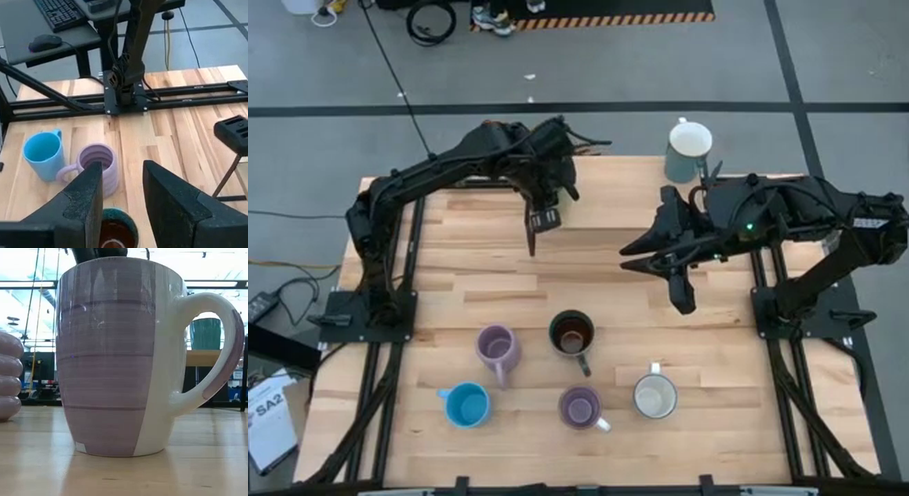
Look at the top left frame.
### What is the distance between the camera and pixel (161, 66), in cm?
218.2 cm

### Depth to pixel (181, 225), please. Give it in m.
0.069 m

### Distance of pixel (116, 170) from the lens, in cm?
52.0 cm

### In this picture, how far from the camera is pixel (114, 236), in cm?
47.2 cm

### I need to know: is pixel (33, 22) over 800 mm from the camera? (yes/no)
Yes

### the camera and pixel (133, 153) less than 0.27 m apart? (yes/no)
No

